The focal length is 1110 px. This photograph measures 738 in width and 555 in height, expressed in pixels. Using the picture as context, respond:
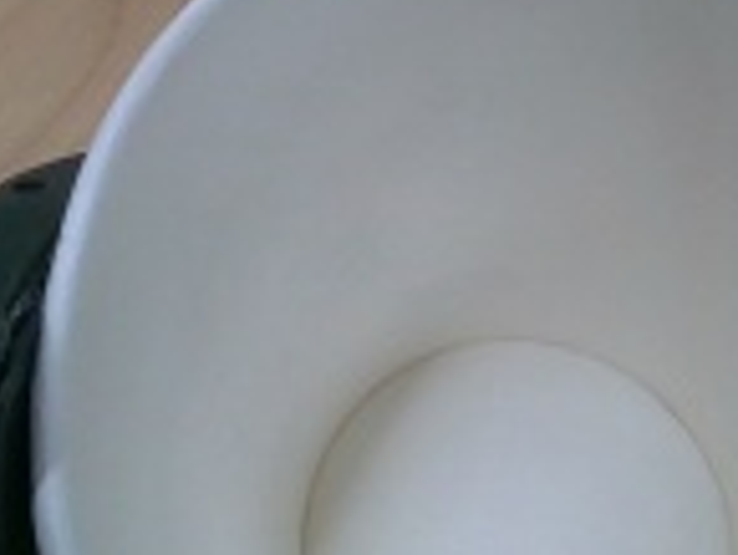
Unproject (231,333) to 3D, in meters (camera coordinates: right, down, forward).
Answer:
(-0.012, 0.005, 0.095)

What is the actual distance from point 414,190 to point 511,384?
0.110ft

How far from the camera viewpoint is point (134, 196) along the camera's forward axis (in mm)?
79

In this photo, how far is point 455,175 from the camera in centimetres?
10.4

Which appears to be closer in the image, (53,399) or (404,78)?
(53,399)

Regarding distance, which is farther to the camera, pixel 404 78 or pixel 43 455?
pixel 404 78

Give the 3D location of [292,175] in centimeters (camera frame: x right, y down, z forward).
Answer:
(-0.6, -0.9, 9.4)

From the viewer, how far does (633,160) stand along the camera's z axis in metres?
0.10

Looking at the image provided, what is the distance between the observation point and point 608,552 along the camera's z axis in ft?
0.38

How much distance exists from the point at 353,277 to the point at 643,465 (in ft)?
0.13

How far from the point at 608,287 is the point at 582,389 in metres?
0.02

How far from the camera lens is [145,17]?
25.7 cm

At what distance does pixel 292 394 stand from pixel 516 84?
0.127 feet

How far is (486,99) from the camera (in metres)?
0.10

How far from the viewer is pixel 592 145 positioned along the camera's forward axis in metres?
0.10

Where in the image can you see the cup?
(536, 231)

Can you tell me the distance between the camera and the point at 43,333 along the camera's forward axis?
0.07 meters
